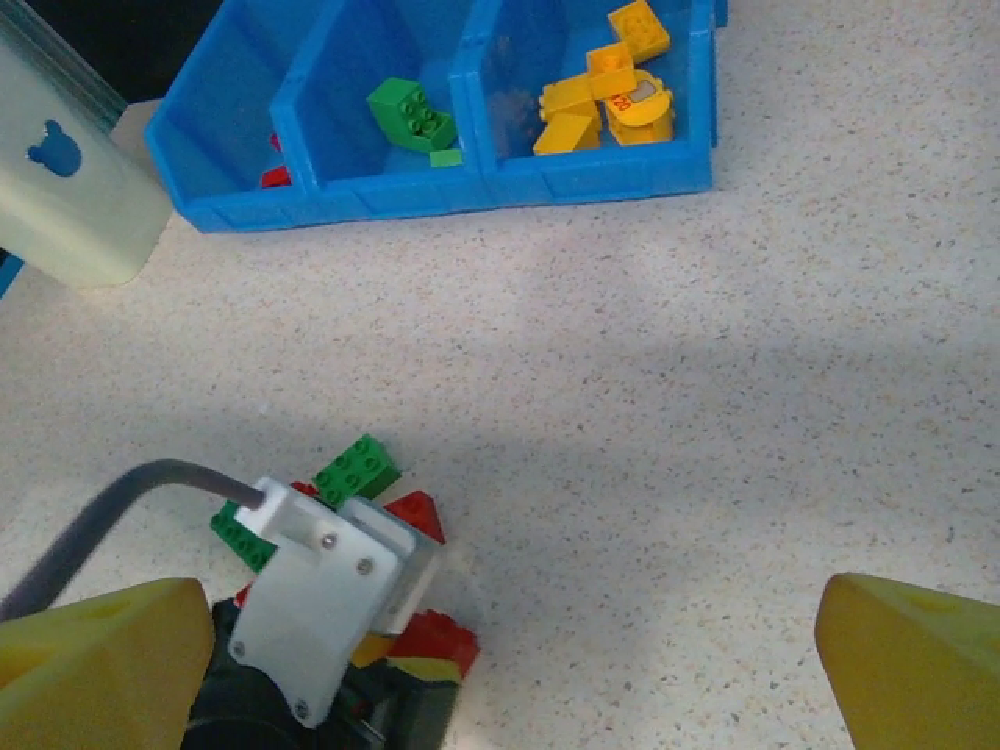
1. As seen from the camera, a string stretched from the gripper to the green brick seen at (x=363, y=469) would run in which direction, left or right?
left
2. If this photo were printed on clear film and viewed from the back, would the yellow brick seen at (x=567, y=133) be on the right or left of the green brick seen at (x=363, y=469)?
left
